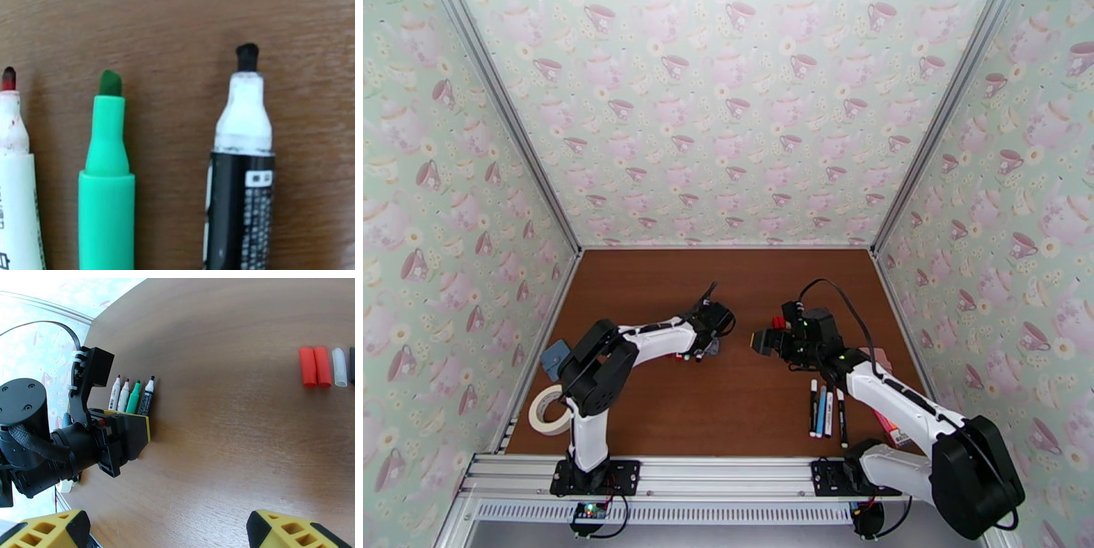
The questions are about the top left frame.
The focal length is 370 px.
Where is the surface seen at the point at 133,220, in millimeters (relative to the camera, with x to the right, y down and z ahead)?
(-12, 22, 93)

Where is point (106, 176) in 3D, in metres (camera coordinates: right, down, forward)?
(-0.017, 0.010, 0.089)

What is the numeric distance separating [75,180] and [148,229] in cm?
2.5

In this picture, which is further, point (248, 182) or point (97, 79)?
point (97, 79)

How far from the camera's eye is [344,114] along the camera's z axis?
86mm

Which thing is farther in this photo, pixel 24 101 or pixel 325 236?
pixel 24 101

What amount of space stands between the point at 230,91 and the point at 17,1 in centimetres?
7.9

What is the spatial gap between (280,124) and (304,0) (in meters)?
0.033

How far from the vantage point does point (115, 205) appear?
0.089 meters

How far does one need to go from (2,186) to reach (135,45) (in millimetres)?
54

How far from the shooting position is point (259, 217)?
3.09 inches

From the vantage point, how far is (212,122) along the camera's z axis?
0.308 feet

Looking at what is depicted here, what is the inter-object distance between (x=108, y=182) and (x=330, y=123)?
5.6 centimetres

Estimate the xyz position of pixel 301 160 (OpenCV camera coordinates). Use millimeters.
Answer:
(30, 6, 88)

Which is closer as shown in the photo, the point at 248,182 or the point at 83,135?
the point at 248,182

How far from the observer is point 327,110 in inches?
3.41

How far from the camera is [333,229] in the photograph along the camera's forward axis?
86 millimetres

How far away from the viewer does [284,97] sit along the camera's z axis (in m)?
0.089

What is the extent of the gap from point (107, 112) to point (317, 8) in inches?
2.32

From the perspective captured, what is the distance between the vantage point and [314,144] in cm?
8.8

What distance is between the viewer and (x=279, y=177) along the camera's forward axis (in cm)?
9.0
